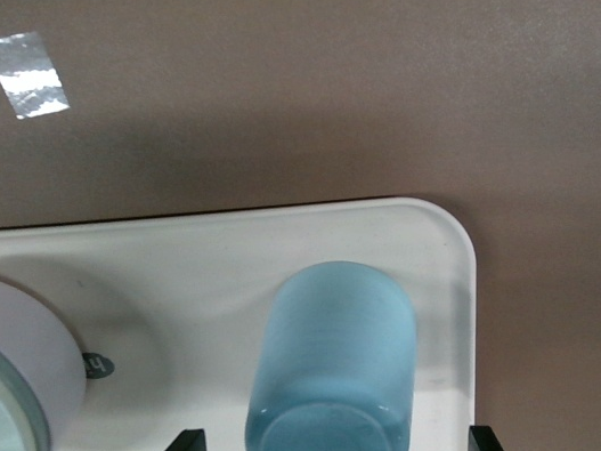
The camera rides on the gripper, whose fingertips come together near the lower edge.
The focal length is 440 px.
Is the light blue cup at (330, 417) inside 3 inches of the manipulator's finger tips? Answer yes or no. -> yes
